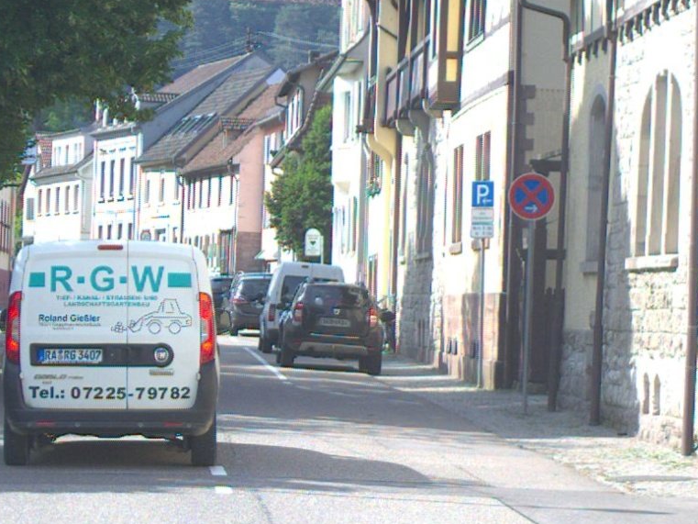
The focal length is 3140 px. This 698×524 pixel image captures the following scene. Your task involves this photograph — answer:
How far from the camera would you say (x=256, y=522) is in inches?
789

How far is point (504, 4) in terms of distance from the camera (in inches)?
2163

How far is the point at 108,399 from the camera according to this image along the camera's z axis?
24.8 m

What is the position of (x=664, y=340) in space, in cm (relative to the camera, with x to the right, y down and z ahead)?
(348, 86, 3507)

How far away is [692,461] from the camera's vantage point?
30.0 metres

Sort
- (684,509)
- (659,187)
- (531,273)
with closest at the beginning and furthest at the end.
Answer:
(684,509), (659,187), (531,273)

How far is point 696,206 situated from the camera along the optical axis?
33257 mm

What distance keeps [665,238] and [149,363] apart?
11.8m

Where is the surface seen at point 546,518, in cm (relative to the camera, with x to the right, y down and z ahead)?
(134, 173, 2147)

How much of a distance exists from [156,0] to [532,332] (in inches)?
419

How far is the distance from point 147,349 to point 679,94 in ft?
38.2

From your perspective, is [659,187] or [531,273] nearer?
[659,187]

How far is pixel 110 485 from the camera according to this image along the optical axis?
23.0m

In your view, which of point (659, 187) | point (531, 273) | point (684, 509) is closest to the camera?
point (684, 509)

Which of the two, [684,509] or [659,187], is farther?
[659,187]

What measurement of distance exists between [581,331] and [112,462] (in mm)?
21919

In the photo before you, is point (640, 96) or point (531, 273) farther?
point (531, 273)

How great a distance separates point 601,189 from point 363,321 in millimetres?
15915

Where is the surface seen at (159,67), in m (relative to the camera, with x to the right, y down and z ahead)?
(-2.41, -2.46, 39.83)

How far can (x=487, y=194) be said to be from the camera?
55.9 meters

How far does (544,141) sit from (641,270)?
12.0 metres

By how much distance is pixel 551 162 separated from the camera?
48.8 meters

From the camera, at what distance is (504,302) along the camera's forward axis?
51.9m
